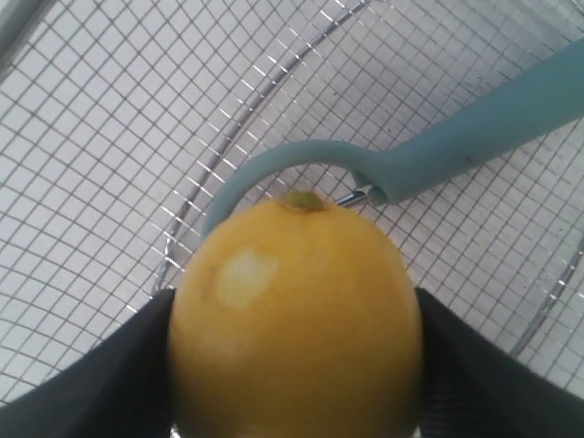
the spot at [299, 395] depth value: 8 centimetres
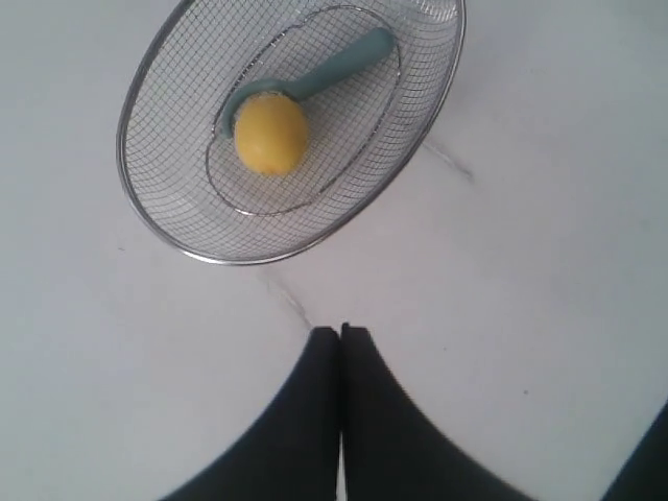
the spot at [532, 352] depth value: 39 centimetres
